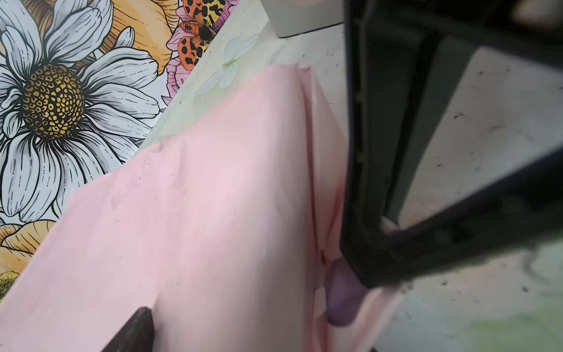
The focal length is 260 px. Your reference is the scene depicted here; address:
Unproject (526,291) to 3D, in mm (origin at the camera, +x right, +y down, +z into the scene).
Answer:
(86, 39, 109)

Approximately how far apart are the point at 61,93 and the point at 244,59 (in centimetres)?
28.3

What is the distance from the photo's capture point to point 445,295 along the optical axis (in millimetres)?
119

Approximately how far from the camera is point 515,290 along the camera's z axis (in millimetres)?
111

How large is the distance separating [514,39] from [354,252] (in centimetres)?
5.6

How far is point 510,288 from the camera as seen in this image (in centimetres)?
11.1

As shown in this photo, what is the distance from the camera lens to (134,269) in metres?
0.11

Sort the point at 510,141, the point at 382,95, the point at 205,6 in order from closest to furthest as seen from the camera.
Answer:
the point at 382,95
the point at 510,141
the point at 205,6

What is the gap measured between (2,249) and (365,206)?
0.53 meters

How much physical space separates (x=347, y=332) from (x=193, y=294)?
0.05 m

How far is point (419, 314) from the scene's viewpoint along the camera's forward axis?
12.0cm

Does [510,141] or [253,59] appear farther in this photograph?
[253,59]

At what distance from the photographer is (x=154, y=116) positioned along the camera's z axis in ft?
1.46

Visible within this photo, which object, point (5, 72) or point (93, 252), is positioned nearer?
point (93, 252)

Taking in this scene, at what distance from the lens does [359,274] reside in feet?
0.27

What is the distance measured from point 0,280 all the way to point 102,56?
37.0 centimetres

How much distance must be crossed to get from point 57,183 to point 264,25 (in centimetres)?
39.1

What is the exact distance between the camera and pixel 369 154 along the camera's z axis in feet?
0.23

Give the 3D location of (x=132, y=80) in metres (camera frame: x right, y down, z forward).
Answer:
(-0.255, -0.153, 0.407)

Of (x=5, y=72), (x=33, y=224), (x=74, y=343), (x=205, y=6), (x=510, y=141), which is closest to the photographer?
(x=74, y=343)

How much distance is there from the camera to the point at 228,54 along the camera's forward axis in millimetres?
374

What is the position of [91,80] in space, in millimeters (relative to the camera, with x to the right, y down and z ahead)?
(-300, -142, 366)
